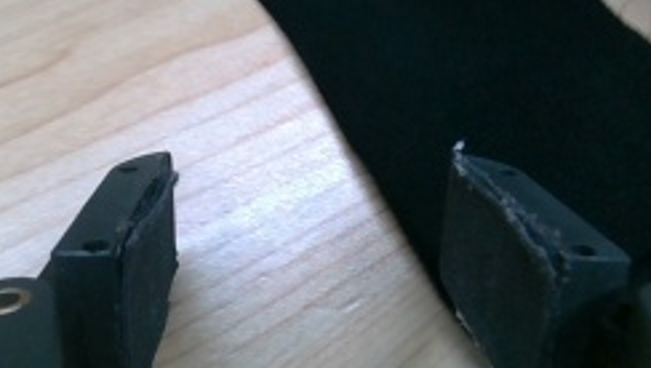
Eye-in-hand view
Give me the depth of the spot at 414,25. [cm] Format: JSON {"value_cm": 14.6}
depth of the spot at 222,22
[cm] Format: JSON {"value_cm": 14.3}
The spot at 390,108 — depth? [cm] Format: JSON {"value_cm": 13.3}
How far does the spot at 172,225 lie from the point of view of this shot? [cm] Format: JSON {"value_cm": 9.2}
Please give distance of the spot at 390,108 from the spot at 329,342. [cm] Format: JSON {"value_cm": 5.5}
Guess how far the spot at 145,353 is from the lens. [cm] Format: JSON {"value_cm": 7.7}
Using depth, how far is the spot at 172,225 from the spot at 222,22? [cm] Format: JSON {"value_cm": 7.0}
